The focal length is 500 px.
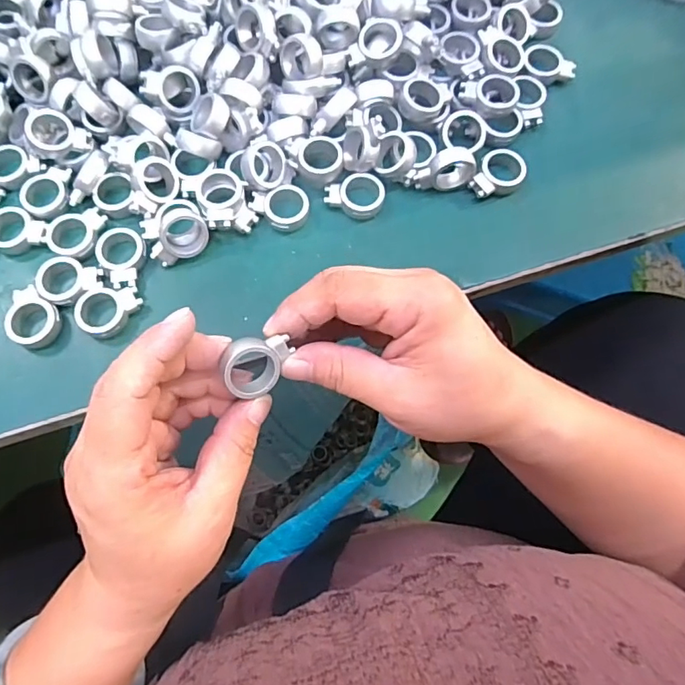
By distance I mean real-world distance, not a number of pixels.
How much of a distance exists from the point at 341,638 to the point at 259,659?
0.113 feet

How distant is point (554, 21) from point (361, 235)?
20.1cm

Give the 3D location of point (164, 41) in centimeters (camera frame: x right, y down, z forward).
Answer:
(-10.7, -17.9, 28.1)

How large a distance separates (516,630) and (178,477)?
0.466 feet

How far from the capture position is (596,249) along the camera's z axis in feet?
0.979

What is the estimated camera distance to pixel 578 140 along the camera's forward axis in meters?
0.316

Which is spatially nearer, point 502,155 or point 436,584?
point 436,584

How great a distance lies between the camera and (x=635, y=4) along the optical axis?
1.147ft

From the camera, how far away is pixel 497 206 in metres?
0.300

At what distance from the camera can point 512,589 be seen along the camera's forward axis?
8.51 inches

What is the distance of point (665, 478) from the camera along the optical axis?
0.830ft

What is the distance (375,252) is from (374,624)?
0.182m

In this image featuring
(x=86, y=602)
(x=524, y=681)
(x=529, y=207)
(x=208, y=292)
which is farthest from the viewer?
(x=529, y=207)

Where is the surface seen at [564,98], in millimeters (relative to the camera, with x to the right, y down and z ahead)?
(139, -155, 322)

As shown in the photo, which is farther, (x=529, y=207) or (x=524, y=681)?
(x=529, y=207)

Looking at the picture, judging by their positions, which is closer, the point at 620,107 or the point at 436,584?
the point at 436,584

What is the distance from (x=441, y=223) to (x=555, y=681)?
0.216 meters

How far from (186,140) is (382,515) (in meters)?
0.734

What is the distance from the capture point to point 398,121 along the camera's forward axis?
0.298m

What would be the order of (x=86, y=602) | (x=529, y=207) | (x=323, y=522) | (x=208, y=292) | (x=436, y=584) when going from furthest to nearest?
(x=323, y=522) > (x=529, y=207) > (x=208, y=292) > (x=436, y=584) > (x=86, y=602)

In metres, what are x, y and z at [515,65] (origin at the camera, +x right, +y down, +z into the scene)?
(0.106, -0.173, 0.313)

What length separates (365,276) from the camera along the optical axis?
203 millimetres

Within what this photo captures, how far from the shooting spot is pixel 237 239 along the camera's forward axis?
0.918 ft
